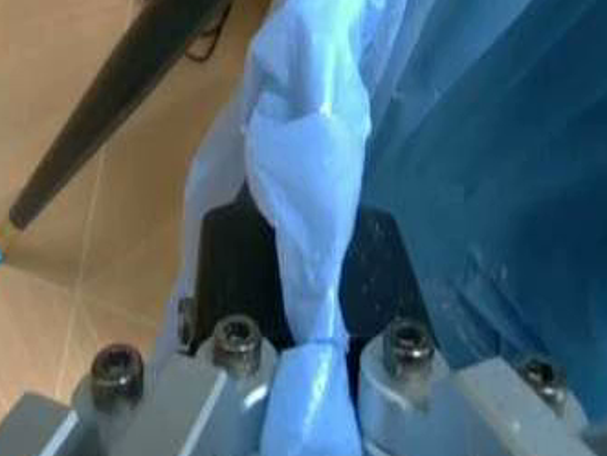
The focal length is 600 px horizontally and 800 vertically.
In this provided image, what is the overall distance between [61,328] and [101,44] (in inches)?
14.25

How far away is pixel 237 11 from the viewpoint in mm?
1148

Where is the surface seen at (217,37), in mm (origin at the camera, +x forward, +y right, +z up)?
(1105, -163, 271)

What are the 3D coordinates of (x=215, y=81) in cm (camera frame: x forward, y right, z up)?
(108.3, -16.3, 20.4)

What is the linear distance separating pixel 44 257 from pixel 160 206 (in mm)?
202

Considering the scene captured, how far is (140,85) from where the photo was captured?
1.728 ft

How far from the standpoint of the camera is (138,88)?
53.1 cm

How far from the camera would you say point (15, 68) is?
852mm

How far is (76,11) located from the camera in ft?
3.067

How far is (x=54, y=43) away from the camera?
2.955ft

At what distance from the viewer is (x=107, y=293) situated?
87.3 cm

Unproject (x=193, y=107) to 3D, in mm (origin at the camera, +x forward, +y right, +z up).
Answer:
(1042, -197, 162)

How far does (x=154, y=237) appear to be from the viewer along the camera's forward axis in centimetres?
94.1

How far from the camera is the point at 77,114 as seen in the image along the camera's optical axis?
57.4cm
